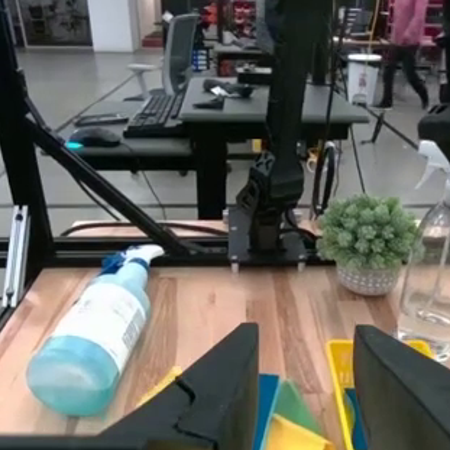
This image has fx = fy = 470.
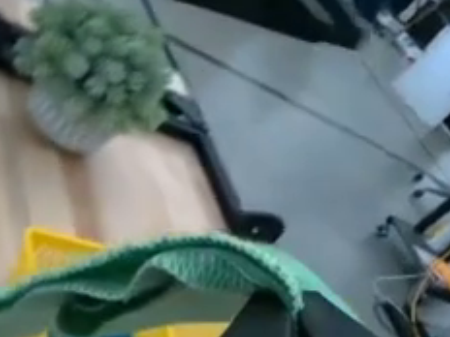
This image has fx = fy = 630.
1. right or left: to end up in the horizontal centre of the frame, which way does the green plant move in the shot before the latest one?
Left
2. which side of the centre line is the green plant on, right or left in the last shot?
Left
